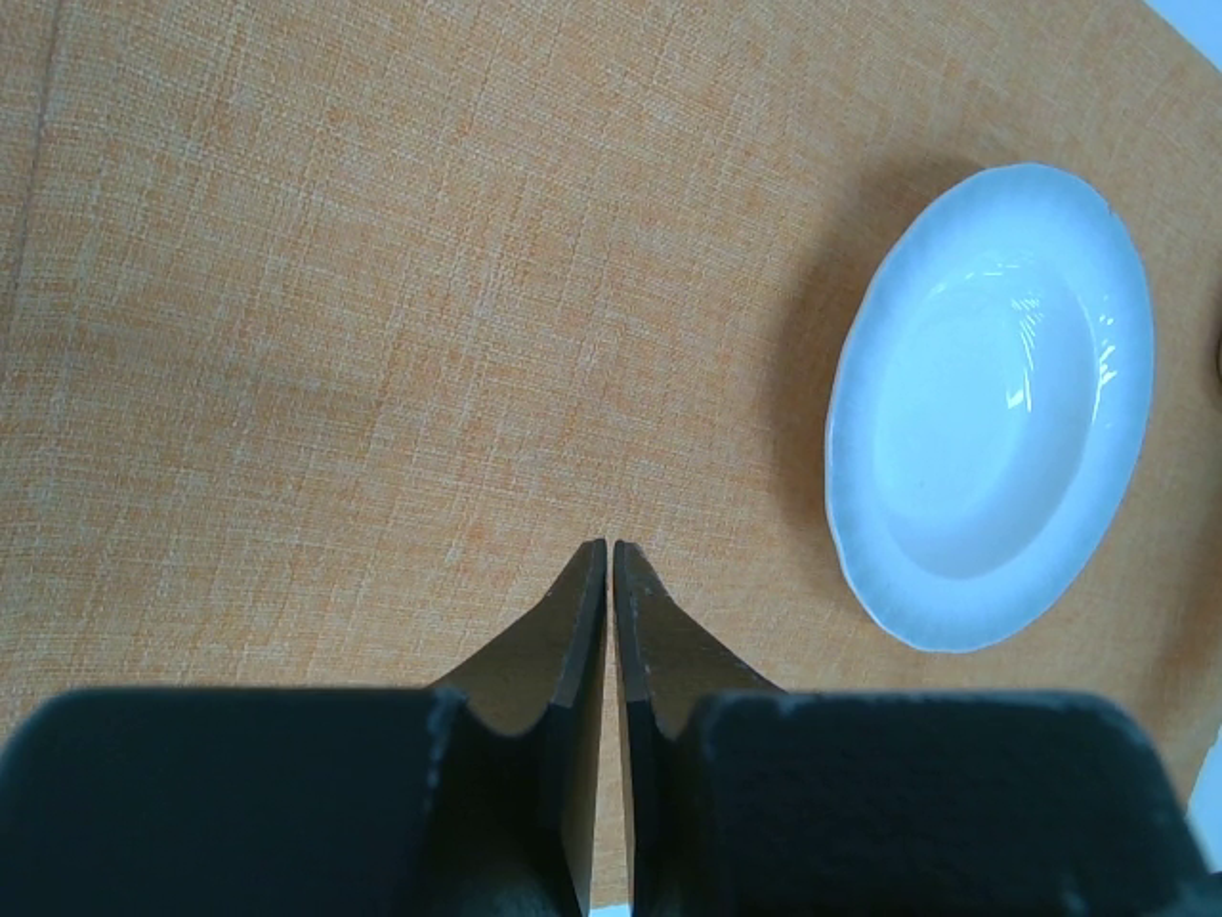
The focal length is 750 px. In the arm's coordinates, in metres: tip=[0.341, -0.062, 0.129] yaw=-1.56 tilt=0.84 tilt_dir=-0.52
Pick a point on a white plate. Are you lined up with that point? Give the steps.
White plate: at (995, 377)
Where the gripper would land if lowered straight down: (455, 473)
Error right in the picture ≈ 0.252 m
Error up in the picture ≈ 0.021 m
Picture right, in the arm's axes = (cos(yaw), sin(yaw)) = (cos(-1.56), sin(-1.56)) = (0.011, -1.000)
Picture up, in the arm's axes = (-sin(yaw), cos(yaw)) = (1.000, 0.011)
Move = error right × picture right + error up × picture up = 0.252 × (0.011, -1.000) + 0.021 × (1.000, 0.011) = (0.024, -0.252) m
Goal = tip + move = (0.341, -0.062) + (0.024, -0.252) = (0.365, -0.314) m
Length of the move = √(0.024² + (-0.252)²) = 0.253 m
Lined up (within 0.02 m)? 0.253 ≥ 0.02, so no
